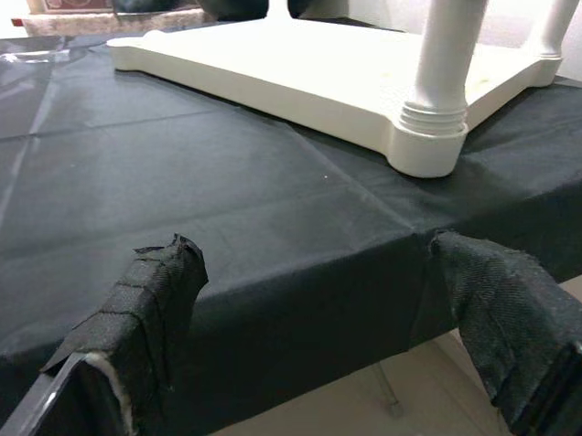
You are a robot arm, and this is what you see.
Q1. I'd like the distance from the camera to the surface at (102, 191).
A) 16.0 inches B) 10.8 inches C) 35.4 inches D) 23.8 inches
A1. B

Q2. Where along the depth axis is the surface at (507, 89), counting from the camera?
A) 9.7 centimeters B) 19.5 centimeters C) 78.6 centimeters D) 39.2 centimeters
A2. D

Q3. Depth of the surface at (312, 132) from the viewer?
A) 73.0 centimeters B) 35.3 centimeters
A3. B

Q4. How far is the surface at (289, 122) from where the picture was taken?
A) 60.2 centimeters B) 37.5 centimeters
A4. B

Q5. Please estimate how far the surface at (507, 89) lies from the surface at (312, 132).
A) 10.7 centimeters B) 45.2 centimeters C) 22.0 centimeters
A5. C

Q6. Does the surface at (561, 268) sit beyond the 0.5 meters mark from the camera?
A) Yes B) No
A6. B

